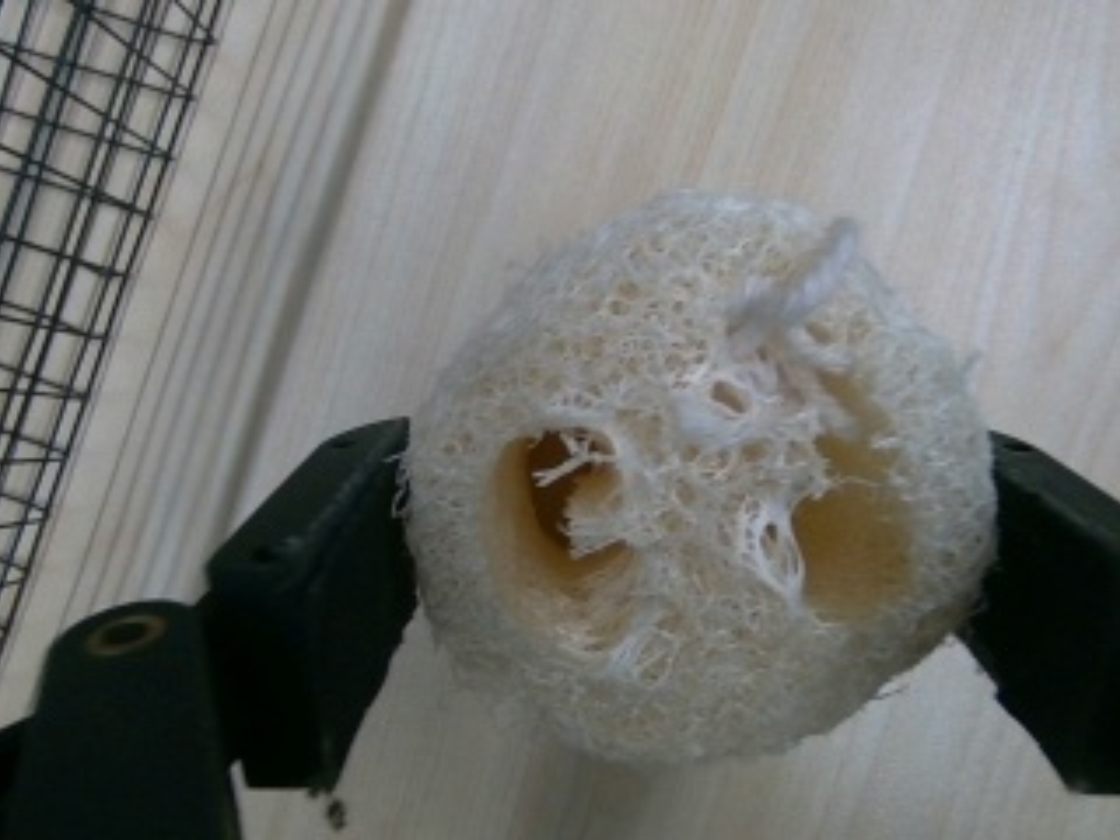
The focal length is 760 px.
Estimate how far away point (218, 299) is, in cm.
15.8
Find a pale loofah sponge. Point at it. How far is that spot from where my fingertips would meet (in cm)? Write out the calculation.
Where the fingertips would meet: pixel (667, 471), depth ≈ 11.4 cm
Pale loofah sponge: pixel (701, 488), depth ≈ 7.1 cm
Forward = object depth − fingertip depth = 7.1 − 11.4 = -4.3 cm
Right of the fingertips ≈ 0.0 cm
Down from the fingertips ≈ -0.1 cm
Distance = √(forward² + right² + down²) = √((-4.3)² + 0.0² + (-0.1)²) = 4.3 cm
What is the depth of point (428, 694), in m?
0.156
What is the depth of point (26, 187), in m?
0.160
